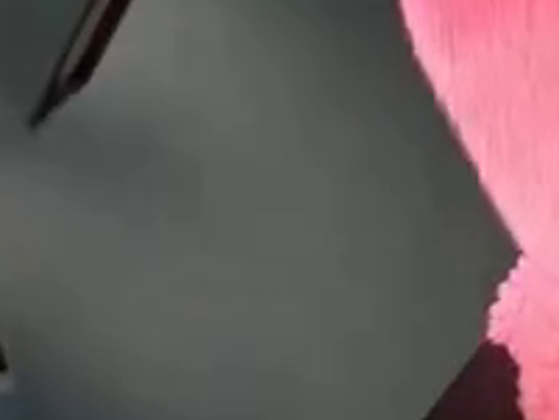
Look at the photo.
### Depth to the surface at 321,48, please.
I'd say 23.9cm.

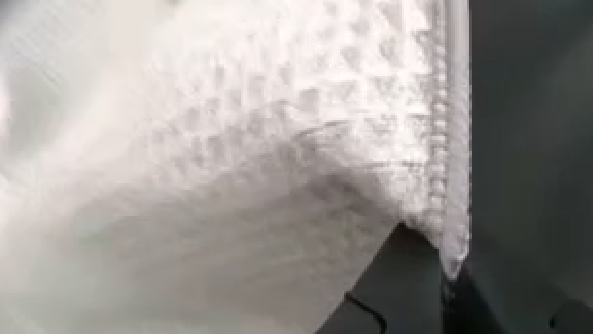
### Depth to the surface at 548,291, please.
I'd say 7.5cm.

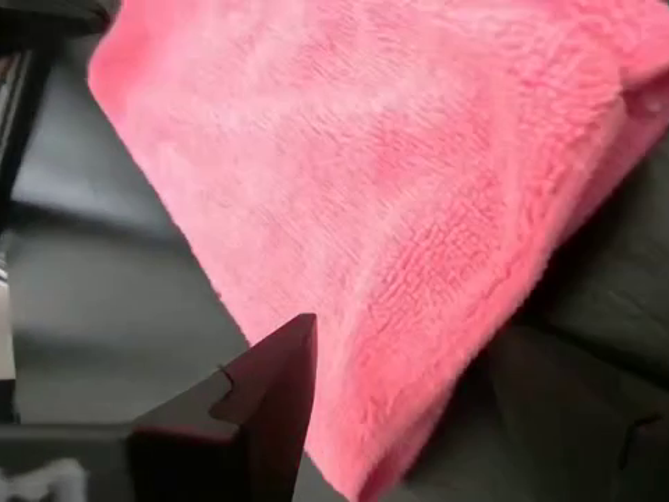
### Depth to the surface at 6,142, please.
I'd say 50.2cm.

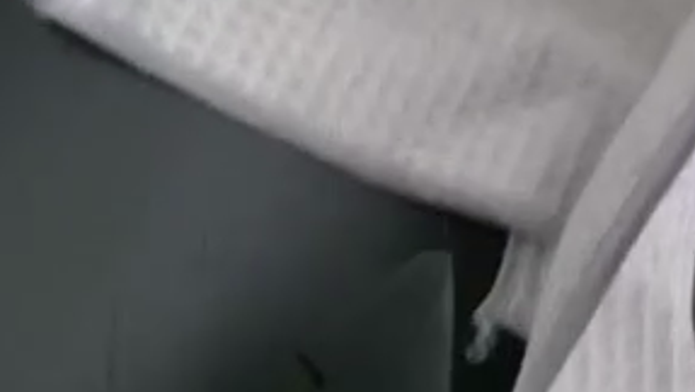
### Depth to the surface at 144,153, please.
I'd say 20.6cm.

